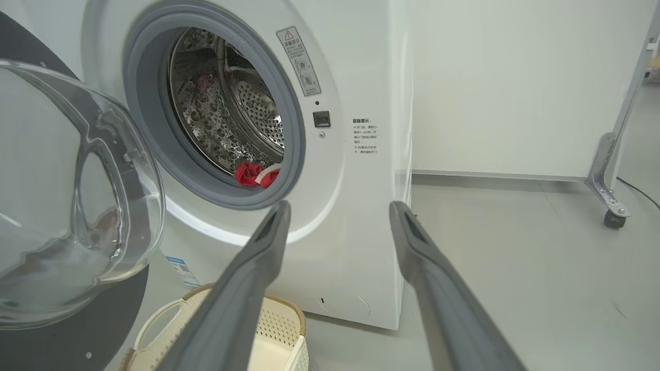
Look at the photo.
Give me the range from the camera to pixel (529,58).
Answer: 67.0 centimeters.
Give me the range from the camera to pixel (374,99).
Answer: 27.2 centimeters.
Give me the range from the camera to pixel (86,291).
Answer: 25.4 centimeters.
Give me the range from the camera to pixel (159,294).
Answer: 69.1 centimeters.
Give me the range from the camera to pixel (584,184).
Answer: 83.6 centimeters.
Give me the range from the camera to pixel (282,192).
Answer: 40.1 centimeters.
